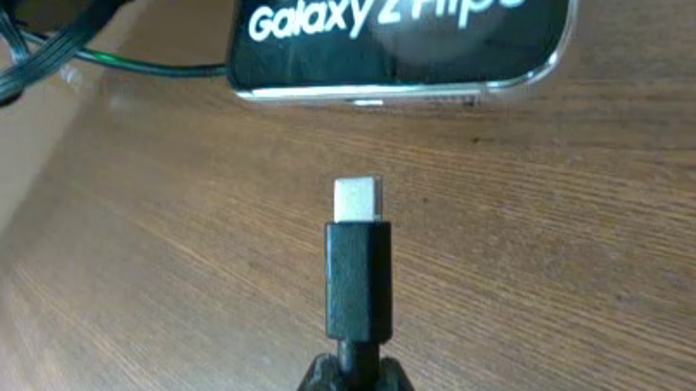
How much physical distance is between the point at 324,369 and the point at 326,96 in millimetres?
45

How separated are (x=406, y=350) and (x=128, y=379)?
19.6 cm

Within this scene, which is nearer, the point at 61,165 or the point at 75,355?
the point at 75,355

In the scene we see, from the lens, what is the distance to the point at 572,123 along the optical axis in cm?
21.9

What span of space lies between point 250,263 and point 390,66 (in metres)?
0.24

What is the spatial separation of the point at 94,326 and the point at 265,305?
17.4cm

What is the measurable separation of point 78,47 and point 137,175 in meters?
0.32

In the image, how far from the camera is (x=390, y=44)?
3.55 inches

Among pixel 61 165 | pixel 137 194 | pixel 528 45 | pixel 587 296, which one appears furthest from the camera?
pixel 61 165

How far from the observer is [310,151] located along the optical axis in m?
0.32

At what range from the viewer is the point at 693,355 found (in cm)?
15.8

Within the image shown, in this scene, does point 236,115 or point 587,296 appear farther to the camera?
point 236,115

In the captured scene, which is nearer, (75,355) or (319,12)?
(319,12)

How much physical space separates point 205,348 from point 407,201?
138 mm

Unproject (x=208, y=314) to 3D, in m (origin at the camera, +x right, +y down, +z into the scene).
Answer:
(-0.077, 0.065, 0.316)

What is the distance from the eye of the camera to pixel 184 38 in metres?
0.53

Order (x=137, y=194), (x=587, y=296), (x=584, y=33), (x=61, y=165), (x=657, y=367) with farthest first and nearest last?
(x=61, y=165) → (x=137, y=194) → (x=584, y=33) → (x=587, y=296) → (x=657, y=367)

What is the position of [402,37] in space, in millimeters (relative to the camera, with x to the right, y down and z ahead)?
(9, -25, 89)

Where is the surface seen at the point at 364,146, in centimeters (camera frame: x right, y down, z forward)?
(0.9, -2.6, 29.6)

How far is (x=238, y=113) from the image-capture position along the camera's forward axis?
1.330ft

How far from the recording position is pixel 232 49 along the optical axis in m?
0.12

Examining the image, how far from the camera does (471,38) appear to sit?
0.265 ft

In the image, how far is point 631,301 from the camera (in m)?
0.17
